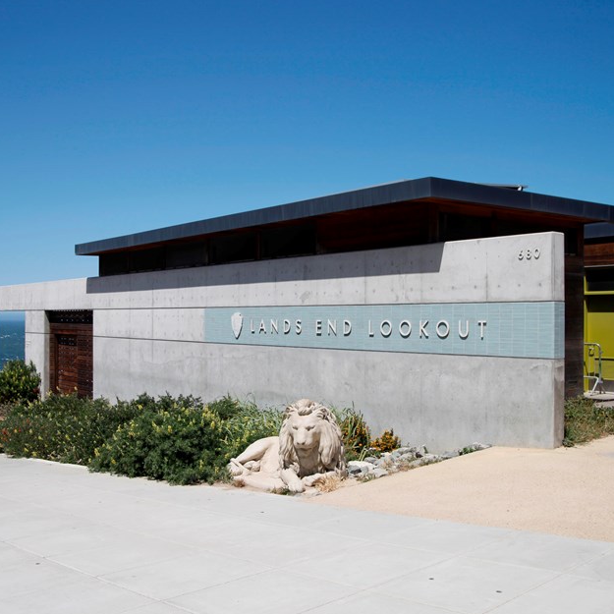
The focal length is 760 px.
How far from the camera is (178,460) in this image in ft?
41.0

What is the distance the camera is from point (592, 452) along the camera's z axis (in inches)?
448

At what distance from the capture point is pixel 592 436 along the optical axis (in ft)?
40.8

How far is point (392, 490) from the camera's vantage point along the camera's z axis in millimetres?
9936

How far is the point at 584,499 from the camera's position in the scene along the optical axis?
8.75 meters

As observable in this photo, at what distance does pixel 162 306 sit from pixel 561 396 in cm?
1235

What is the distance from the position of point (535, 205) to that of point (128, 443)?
852cm

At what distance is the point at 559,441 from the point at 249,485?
15.9 feet

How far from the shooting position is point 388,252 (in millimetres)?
14494

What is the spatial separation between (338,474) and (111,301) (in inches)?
559

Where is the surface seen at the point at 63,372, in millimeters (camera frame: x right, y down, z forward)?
(-8455, 2284, 26545)

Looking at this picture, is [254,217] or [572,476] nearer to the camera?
[572,476]

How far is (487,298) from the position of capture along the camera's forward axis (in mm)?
12654

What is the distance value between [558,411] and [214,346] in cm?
967

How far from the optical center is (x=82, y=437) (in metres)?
15.6

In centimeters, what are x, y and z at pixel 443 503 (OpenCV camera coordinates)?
(162, 233, 906)

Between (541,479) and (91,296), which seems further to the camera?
(91,296)

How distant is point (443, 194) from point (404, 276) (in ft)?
6.16

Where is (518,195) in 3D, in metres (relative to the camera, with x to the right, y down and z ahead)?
(3.76, -1.99, 13.57)

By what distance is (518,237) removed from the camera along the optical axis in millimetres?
12270

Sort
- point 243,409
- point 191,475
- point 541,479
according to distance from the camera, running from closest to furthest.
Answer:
point 541,479, point 191,475, point 243,409

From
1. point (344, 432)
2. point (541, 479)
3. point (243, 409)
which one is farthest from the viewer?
point (243, 409)

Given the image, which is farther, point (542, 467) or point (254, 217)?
point (254, 217)
